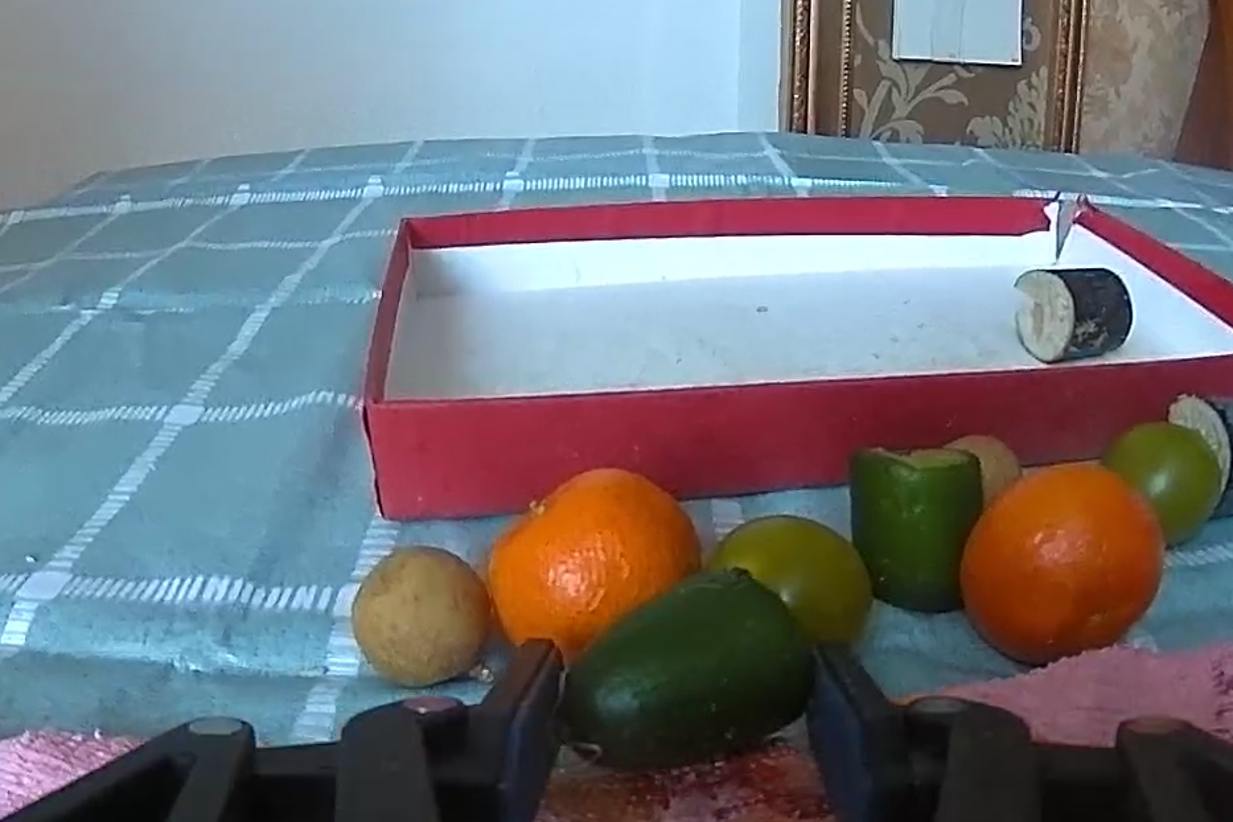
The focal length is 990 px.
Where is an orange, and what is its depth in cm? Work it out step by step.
Position in the image: (595, 559)
Opposite edges: (499, 625), (671, 496)
Size in the image = √((671 - 499)² + (625 - 496)²) = 215 px
True size ≈ 4.2 cm
Depth = focal length × true size / size in the image = 990 × 4.2 / 215 = 19.3 cm
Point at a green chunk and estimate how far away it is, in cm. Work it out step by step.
Position in the image: (912, 523)
Opposite edges: (915, 451), (915, 612)
Size in the image = 612 - 451 = 161 px
True size ≈ 3.6 cm
Depth = focal length × true size / size in the image = 990 × 3.6 / 161 = 22.1 cm
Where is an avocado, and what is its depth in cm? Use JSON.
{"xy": [689, 689], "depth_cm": 13.5}
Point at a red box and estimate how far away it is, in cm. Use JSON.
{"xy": [823, 420], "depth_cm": 25.5}
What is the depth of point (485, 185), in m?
0.593
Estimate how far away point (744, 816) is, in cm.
14.4
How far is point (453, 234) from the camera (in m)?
0.399
